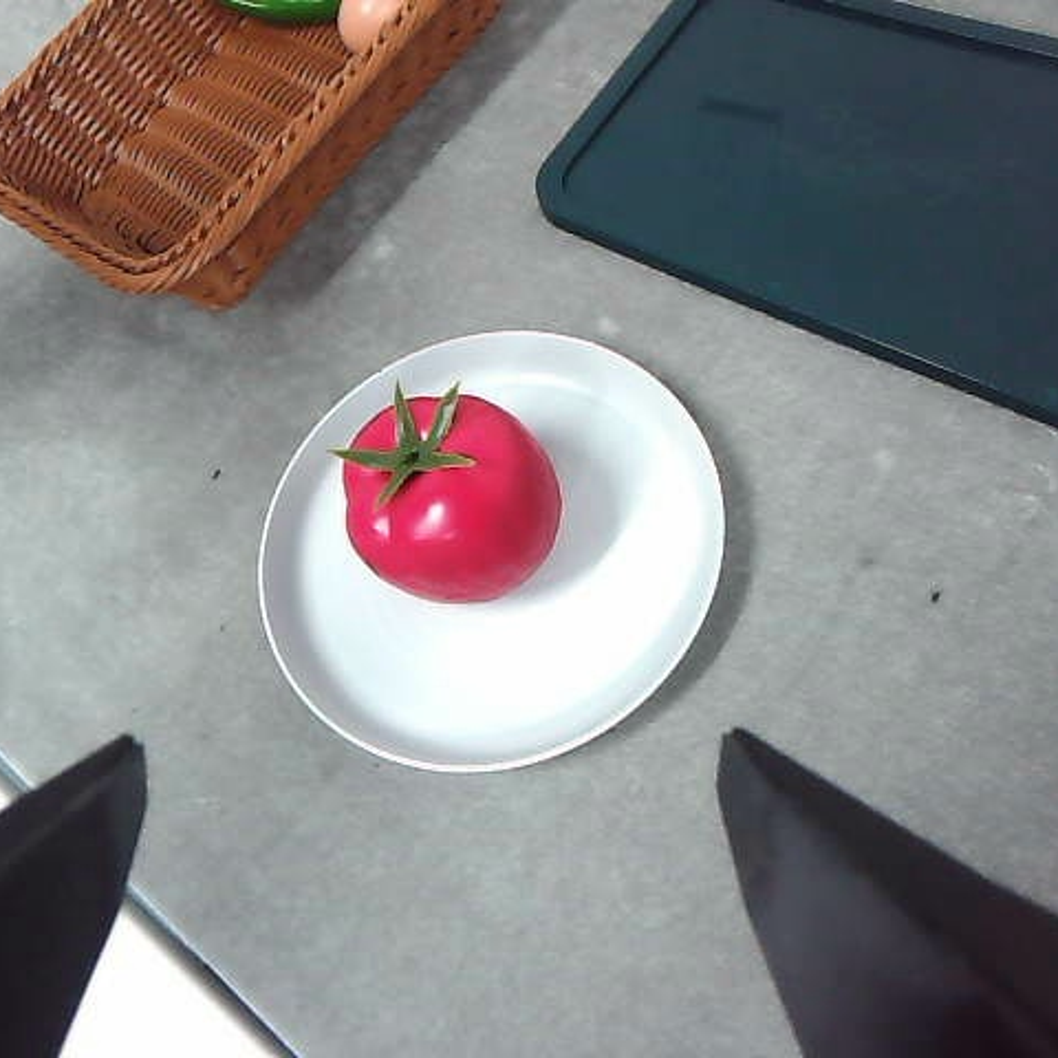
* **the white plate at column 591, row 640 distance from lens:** 0.370m
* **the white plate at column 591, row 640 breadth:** 0.186m
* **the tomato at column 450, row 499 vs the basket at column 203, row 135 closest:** The tomato
